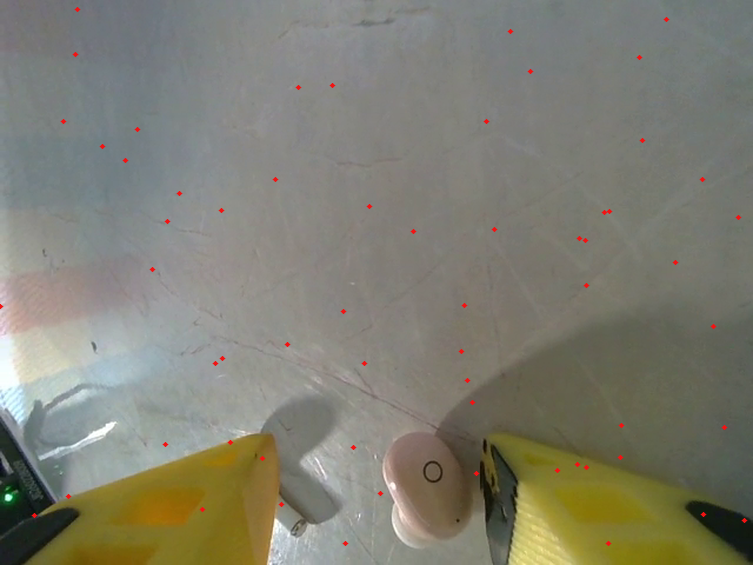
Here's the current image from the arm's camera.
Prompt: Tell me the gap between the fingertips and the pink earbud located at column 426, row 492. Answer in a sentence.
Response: Measured at the fingertips, my distance to the pink earbud located at column 426, row 492 is 1.1 cm.

